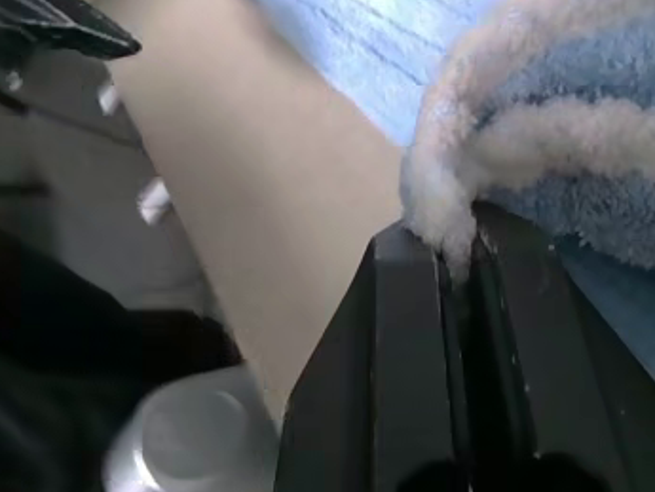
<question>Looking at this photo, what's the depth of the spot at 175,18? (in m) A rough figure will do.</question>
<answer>approximately 0.33m</answer>
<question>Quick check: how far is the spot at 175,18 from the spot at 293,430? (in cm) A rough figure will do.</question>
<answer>approximately 30cm</answer>
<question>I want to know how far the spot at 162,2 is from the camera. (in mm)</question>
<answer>approximately 342mm</answer>
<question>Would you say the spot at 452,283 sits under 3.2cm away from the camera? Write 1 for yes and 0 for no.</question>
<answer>0</answer>
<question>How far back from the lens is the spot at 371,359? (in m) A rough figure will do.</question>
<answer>approximately 0.07m</answer>
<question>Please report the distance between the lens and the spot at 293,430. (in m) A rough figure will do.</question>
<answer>approximately 0.06m</answer>
